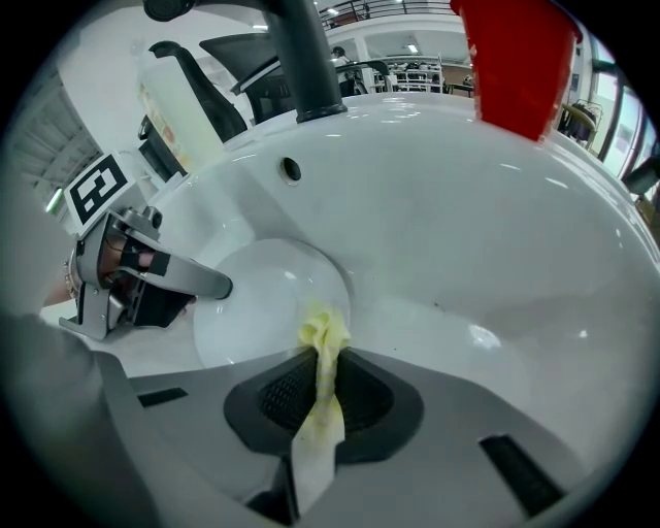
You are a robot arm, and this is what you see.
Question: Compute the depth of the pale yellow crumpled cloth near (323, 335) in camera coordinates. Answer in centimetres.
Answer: 10.0 cm

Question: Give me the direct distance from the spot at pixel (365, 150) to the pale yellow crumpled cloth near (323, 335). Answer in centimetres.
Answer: 11.5 cm

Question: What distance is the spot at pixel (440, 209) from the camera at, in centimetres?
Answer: 7.0 cm

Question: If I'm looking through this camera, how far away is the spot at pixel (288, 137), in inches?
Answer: 3.5 in

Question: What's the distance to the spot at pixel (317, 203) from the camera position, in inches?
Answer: 4.3 in

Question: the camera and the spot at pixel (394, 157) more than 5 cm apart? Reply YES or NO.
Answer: YES

